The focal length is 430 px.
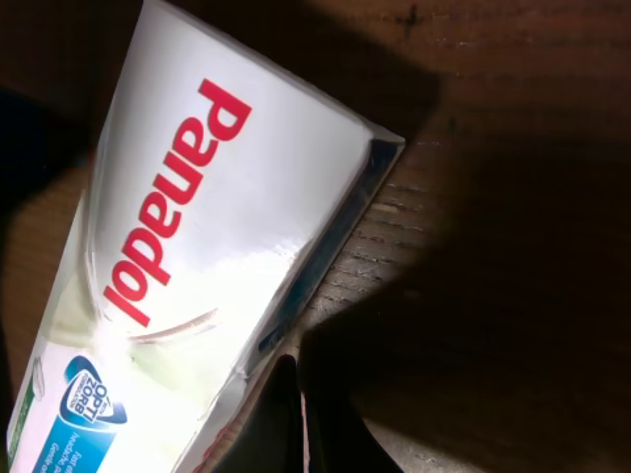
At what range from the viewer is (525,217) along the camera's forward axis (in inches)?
3.05

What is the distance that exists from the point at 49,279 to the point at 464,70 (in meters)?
0.133

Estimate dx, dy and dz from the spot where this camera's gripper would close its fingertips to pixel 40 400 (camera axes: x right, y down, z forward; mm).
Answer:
(-61, 5, 3)

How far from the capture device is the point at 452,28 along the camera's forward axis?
0.255 feet

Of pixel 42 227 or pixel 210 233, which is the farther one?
pixel 42 227

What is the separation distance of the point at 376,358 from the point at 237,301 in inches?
1.40

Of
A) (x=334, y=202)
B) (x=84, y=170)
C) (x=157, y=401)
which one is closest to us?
(x=334, y=202)

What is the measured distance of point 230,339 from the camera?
0.076 metres

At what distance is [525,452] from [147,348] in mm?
76

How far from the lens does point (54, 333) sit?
9.5 cm

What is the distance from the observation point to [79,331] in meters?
0.091

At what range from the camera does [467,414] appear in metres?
0.086

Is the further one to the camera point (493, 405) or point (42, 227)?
point (42, 227)

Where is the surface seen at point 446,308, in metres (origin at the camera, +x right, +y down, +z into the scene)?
(0.026, 0.014, 0.085)

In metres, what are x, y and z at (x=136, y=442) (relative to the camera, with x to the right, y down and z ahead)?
(-0.039, 0.045, 0.090)

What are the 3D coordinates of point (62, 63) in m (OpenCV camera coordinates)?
(-0.073, -0.050, 0.118)

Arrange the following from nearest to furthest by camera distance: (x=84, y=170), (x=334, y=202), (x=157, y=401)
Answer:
(x=334, y=202), (x=157, y=401), (x=84, y=170)

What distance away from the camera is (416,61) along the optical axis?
0.265ft

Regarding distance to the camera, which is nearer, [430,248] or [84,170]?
[430,248]

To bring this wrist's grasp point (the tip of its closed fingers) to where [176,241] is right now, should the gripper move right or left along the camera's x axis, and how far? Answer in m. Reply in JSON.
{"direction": "left", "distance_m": 0.020}

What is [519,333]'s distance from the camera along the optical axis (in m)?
0.080

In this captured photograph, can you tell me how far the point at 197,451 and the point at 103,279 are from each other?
4.1 centimetres

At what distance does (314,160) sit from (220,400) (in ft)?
0.163

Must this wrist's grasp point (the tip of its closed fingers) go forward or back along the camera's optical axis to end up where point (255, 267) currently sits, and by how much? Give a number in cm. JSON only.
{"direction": "back", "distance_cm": 2.3}

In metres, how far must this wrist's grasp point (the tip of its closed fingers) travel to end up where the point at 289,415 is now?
0.028

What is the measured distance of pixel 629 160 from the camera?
70 millimetres

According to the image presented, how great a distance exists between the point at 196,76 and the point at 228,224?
25 millimetres
